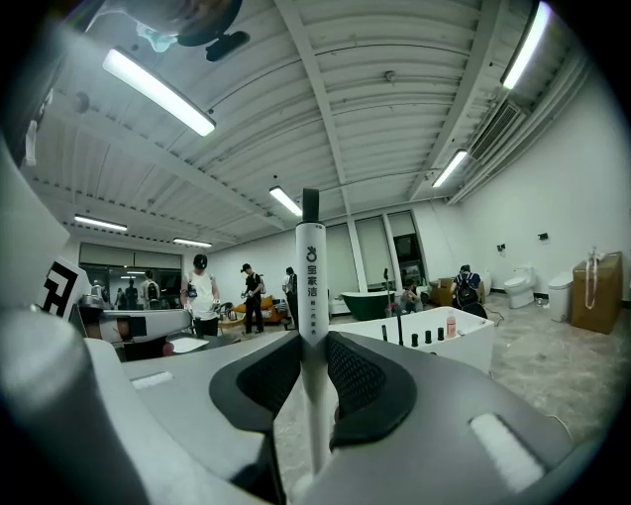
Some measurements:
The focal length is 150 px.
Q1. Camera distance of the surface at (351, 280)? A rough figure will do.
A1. 402 centimetres

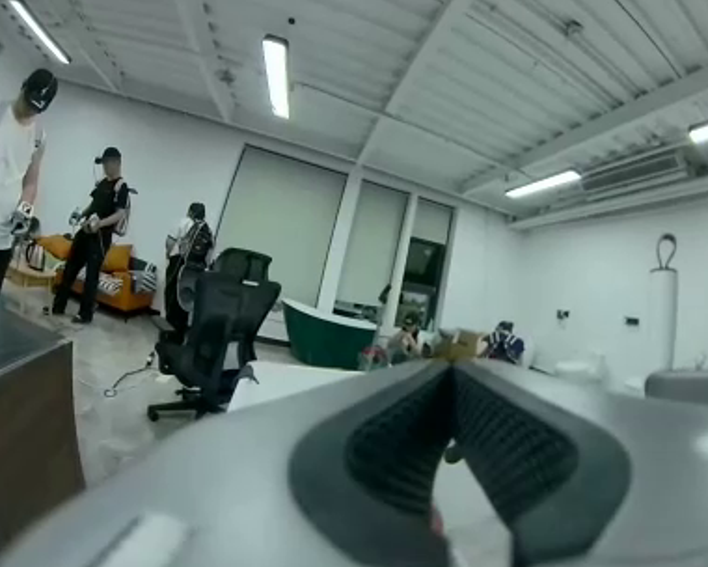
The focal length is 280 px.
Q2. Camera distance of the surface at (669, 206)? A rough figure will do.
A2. 185 centimetres

